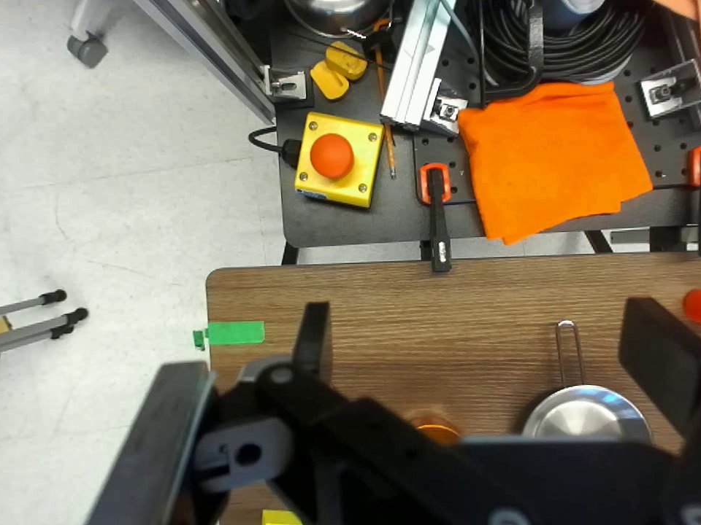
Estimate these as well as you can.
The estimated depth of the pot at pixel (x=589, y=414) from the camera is 53.9cm.
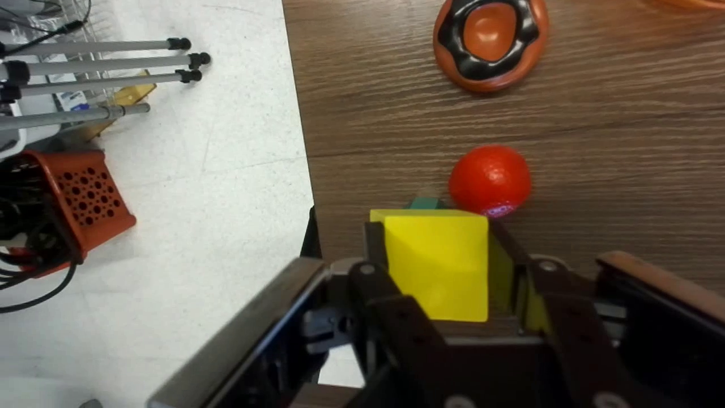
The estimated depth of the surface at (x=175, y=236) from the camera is 121.8cm.
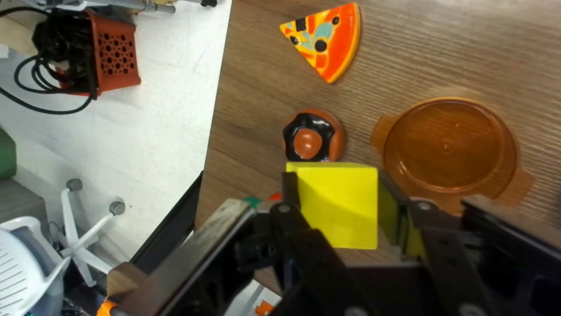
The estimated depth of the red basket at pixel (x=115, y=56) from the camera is 122.3cm.
